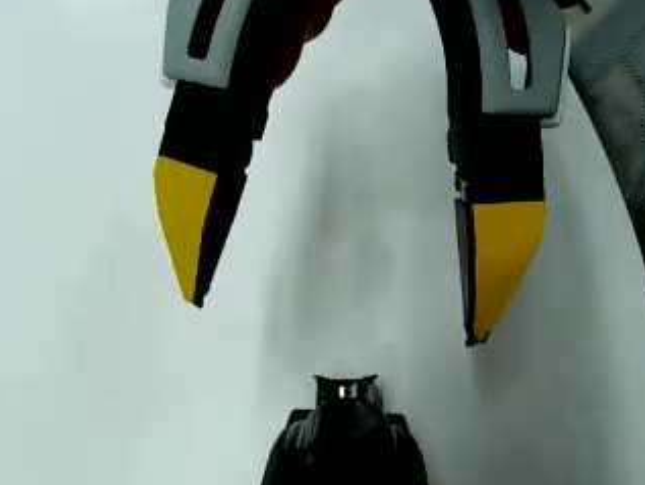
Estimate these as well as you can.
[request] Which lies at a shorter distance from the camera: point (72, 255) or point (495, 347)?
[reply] Point (495, 347).
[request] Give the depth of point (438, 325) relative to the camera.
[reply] 188 millimetres.
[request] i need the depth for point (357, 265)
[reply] 204 millimetres.
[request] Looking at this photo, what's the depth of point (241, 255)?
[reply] 209 millimetres.
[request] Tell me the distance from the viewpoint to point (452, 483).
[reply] 152 millimetres.
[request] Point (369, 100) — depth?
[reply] 262 millimetres.
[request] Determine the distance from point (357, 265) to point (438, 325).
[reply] 47 millimetres.
